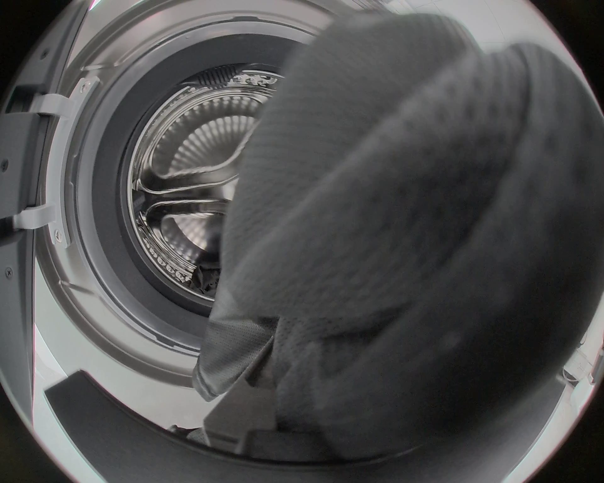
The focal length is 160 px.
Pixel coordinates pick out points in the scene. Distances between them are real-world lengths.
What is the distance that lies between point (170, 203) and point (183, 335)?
316 mm

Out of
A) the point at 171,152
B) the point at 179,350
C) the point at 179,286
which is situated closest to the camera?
the point at 179,350

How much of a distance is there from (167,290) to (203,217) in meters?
0.24

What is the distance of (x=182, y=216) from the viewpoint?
32.9cm

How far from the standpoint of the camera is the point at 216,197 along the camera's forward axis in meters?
0.34

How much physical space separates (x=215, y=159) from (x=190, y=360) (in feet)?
1.23

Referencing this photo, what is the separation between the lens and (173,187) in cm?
29.6

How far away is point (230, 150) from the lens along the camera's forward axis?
325mm

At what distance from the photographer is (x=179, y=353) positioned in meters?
0.12

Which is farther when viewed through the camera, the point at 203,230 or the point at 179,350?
the point at 203,230

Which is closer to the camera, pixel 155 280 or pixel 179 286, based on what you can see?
pixel 155 280

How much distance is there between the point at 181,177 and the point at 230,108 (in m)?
0.20

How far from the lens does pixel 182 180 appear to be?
29.9 cm

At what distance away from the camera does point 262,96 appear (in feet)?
0.99

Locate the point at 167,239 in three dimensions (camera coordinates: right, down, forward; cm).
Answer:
(-32.8, -0.4, 33.0)

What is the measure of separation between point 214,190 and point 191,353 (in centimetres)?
31.6

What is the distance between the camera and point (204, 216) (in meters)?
0.35

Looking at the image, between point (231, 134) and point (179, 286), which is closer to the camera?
point (179, 286)

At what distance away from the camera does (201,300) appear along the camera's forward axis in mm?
182

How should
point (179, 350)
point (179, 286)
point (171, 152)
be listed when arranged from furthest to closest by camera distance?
point (171, 152), point (179, 286), point (179, 350)

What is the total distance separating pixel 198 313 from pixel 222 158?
0.32 m

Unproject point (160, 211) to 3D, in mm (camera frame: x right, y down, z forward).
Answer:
(-323, -68, 300)

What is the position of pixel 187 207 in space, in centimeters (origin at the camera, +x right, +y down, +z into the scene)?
(-26.1, -7.6, 32.4)
